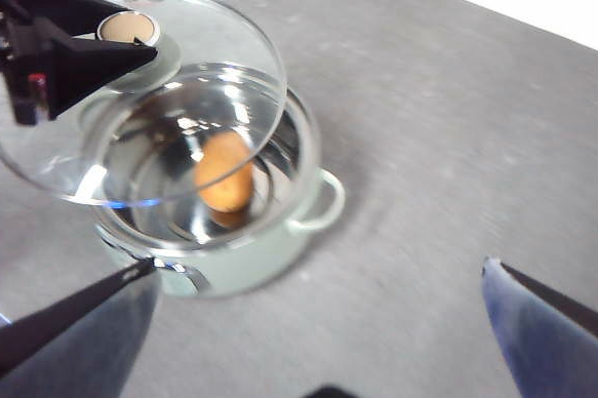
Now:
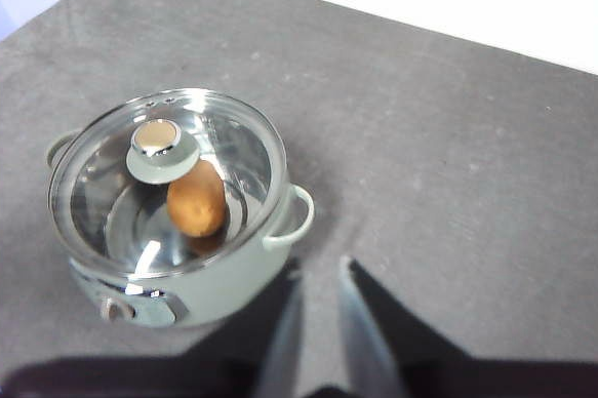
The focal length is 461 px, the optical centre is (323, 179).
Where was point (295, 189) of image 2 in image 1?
[324, 173]
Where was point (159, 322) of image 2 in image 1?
[181, 292]
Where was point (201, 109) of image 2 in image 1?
[235, 79]
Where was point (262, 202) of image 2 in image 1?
[289, 180]
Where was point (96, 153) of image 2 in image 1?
[125, 120]
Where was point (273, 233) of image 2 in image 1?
[298, 217]
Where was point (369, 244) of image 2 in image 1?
[394, 231]
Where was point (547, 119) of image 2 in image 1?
[593, 116]
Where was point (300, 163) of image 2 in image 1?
[330, 140]
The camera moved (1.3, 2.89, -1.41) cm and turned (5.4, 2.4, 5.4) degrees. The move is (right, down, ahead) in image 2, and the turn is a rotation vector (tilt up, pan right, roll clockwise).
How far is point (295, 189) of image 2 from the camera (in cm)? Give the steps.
Match in image 1: (324, 173)
Lens distortion: small
Corrected for the turn = (324, 173) rotated by (-5.4, -2.4, -5.4) degrees = (306, 217)
Parallax in y = 217 - 189 = 28 px
Pixels from centre = 217 - 179 = 38 px
Depth = (focal length * move down - pixels from centre * move ahead) / parallax = (461 * 2.89 - 38 * (-1.41)) / 28 = (1332.29 - (-53.58)) / 28 = 1385.87 / 28 = 49.5 cm
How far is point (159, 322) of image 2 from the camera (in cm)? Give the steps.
Match in image 1: (181, 292)
Lens distortion: small
Corrected for the turn = (181, 292) rotated by (-5.4, -2.4, -5.4) degrees = (169, 356)
Parallax in y = 356 - 322 = 34 px
Pixels from centre = 356 - 179 = 177 px
Depth = (focal length * move down - pixels from centre * move ahead) / parallax = (461 * 2.89 - 177 * (-1.41)) / 34 = (1332.29 - (-249.57)) / 34 = 1581.86 / 34 = 46.5 cm
